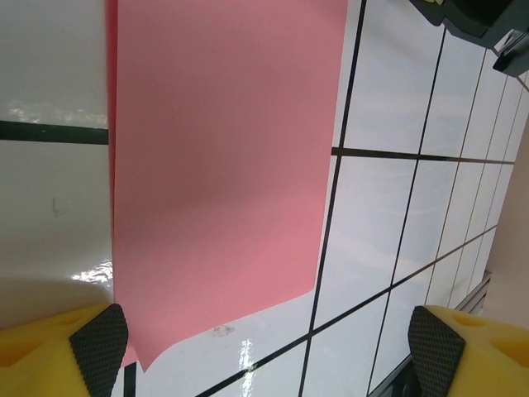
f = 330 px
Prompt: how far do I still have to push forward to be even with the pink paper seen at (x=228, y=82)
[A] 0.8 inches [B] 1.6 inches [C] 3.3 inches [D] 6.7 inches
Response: B

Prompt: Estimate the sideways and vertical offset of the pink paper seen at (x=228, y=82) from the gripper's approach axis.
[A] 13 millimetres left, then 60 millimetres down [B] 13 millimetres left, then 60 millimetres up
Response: B

